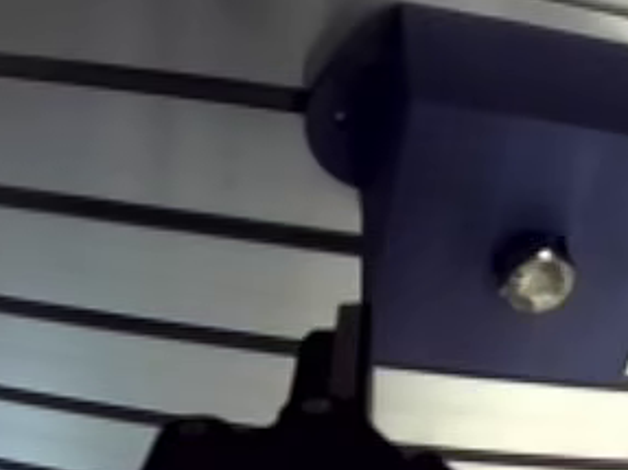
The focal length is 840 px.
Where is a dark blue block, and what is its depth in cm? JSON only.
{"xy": [504, 127], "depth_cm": 18.5}
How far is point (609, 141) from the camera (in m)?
0.188
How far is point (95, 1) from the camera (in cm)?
23.5
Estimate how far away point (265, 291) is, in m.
0.296
